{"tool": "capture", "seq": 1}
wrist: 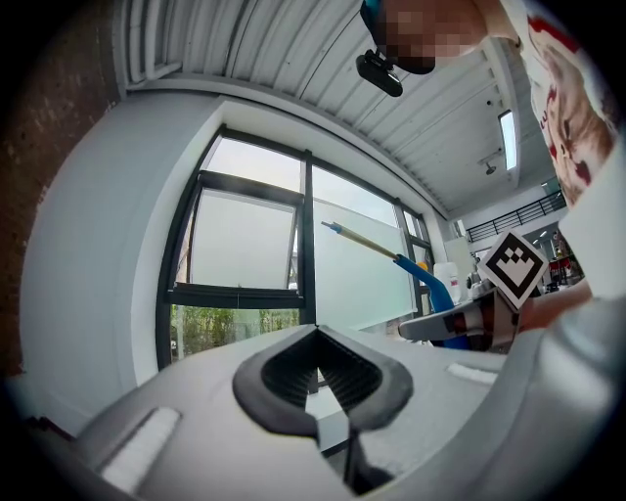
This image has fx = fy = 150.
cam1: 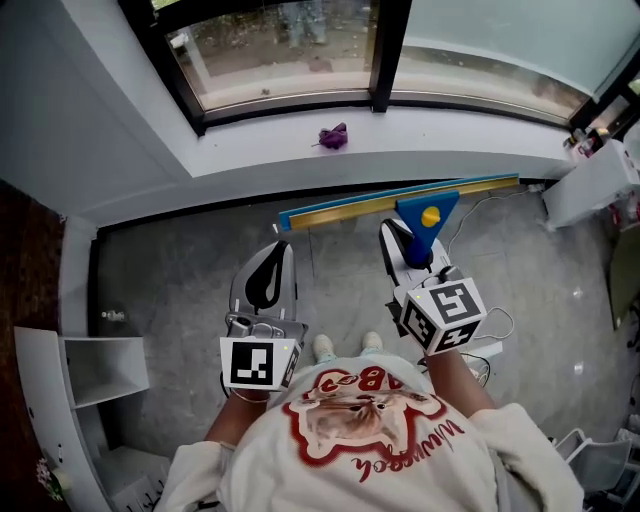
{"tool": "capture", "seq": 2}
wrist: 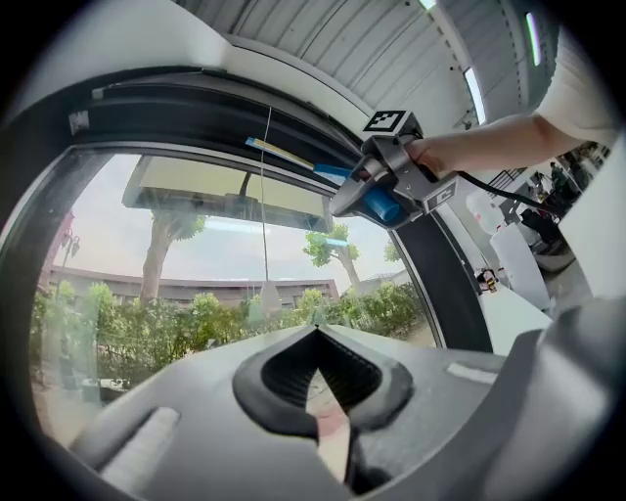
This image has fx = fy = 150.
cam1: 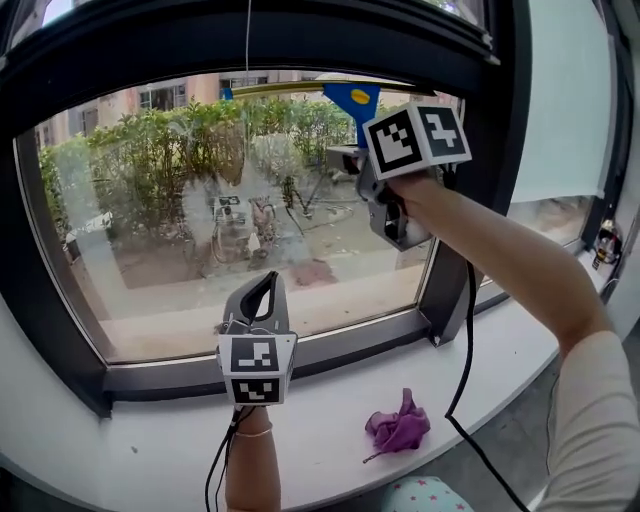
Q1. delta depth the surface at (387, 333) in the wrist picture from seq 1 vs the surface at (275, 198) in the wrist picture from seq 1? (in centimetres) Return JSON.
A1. {"value_cm": 38}

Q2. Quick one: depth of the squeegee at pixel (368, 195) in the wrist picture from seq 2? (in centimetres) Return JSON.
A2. {"value_cm": 20}

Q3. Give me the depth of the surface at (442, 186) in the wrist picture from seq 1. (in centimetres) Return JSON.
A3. {"value_cm": 216}

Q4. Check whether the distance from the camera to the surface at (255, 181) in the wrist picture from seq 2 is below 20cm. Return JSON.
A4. {"value": false}

